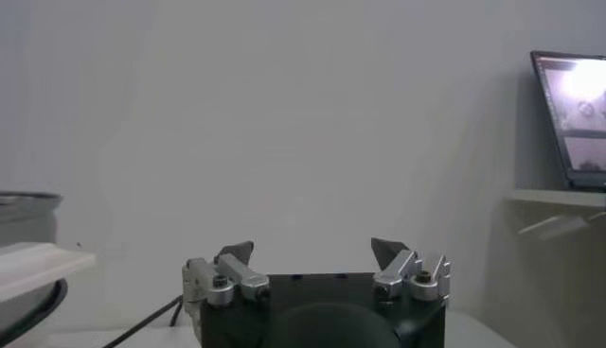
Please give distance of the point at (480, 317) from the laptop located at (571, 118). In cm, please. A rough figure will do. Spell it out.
Thirty-eight centimetres
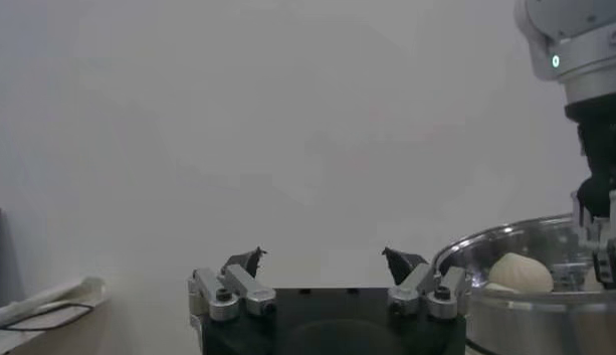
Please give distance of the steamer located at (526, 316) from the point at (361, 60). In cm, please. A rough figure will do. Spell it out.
Fifty-five centimetres
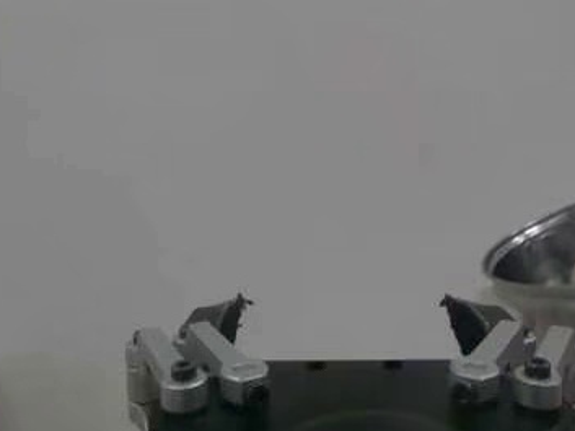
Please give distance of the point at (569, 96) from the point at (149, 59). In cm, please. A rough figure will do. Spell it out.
Fifty-five centimetres
